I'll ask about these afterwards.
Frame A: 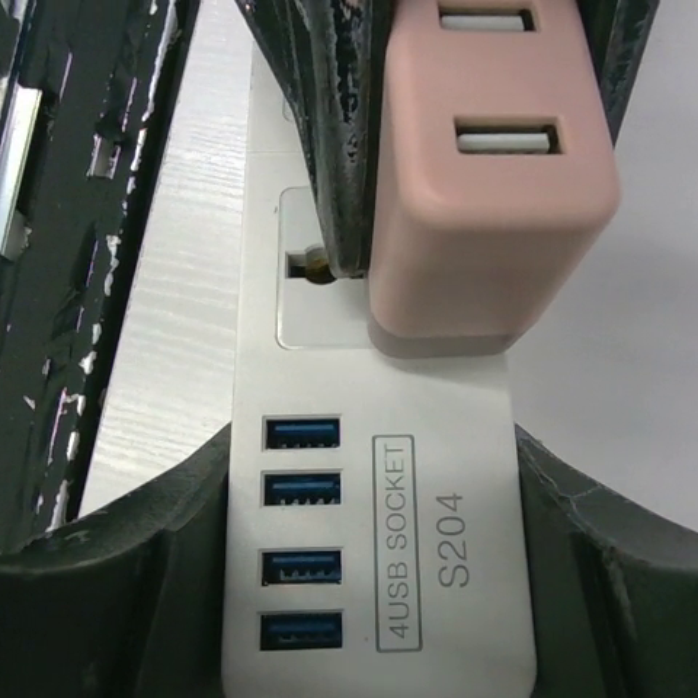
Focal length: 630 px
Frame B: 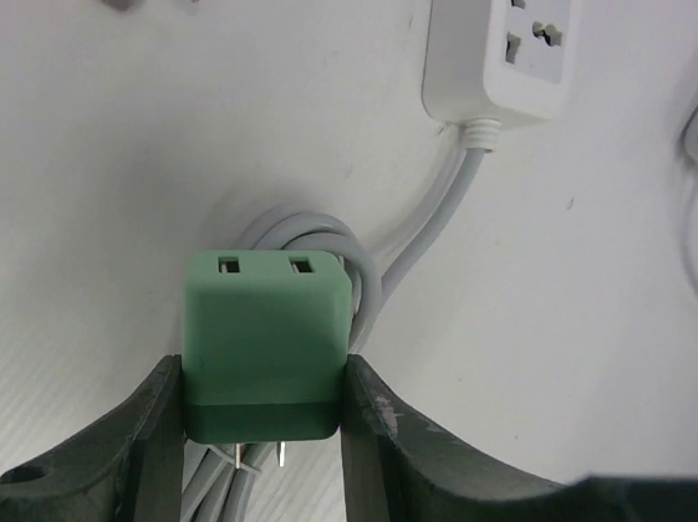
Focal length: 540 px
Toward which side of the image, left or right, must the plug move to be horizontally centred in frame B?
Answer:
left
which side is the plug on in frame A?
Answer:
right
